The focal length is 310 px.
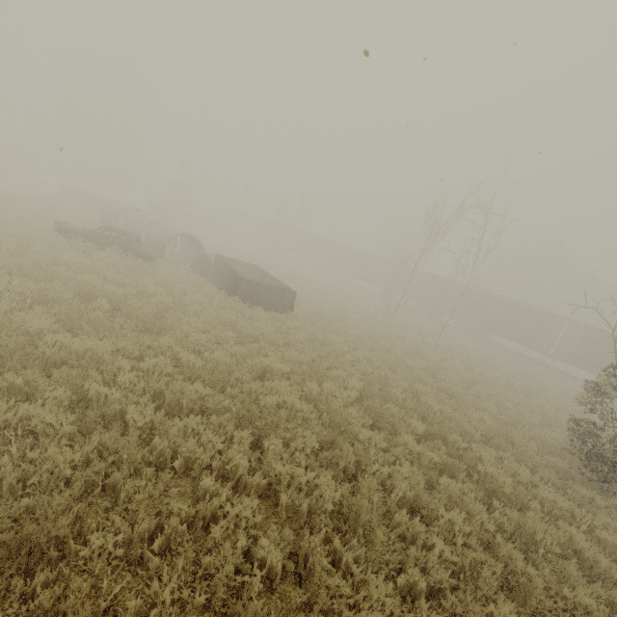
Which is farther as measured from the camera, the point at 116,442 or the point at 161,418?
the point at 161,418

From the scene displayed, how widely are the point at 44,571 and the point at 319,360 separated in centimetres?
771

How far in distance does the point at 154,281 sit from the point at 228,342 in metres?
4.52

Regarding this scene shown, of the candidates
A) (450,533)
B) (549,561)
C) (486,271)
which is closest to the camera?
(450,533)

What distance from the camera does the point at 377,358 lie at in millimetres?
12594

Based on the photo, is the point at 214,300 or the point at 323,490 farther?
the point at 214,300

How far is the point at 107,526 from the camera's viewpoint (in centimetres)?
361

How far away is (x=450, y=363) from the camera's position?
16047mm

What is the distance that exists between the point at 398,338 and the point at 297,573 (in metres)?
15.1

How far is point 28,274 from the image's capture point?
28.7 feet

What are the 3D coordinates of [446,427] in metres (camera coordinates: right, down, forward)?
(3.75, 3.22, 8.35)

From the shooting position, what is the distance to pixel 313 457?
5520 mm

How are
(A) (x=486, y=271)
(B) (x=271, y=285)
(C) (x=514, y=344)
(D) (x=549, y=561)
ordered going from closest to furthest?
(D) (x=549, y=561) < (B) (x=271, y=285) < (C) (x=514, y=344) < (A) (x=486, y=271)

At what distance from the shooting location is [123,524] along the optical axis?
11.4 ft

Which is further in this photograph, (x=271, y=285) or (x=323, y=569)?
(x=271, y=285)

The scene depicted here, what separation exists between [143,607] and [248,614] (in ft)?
3.47

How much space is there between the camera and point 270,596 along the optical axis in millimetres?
3508

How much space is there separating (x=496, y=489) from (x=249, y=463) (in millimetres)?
5218

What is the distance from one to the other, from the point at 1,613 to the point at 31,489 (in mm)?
1334

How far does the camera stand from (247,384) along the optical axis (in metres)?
6.94
